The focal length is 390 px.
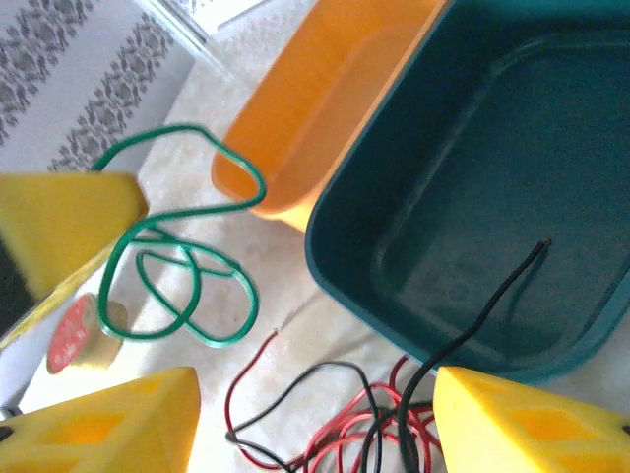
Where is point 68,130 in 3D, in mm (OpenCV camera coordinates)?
(-406, -181, 630)

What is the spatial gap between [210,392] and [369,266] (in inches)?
6.91

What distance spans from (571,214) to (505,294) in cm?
5.7

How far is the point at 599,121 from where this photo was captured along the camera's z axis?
22.5 cm

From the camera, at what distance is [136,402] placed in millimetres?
72

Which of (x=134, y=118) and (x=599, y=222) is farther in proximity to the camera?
(x=134, y=118)

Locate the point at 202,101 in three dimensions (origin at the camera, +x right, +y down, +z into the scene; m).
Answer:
(-0.182, -0.223, 0.620)

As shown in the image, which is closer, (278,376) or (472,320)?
(472,320)

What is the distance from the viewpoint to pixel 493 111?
0.272 m

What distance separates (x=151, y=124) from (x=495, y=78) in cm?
64.0

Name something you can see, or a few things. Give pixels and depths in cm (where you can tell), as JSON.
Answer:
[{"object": "small red spool", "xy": [75, 335], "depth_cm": 43.5}, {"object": "black cable", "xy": [477, 323]}, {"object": "green cable", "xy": [199, 285]}, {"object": "teal tray", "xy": [345, 266], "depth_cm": 25.8}, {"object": "red wires", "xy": [335, 439]}]

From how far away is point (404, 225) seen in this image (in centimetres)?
27.6

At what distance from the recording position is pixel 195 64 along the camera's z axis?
28.53 inches

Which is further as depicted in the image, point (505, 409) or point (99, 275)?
point (99, 275)

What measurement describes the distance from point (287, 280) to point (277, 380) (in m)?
0.081

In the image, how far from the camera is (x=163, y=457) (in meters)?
0.073

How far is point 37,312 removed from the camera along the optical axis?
11.2 cm

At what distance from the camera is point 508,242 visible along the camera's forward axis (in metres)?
0.228
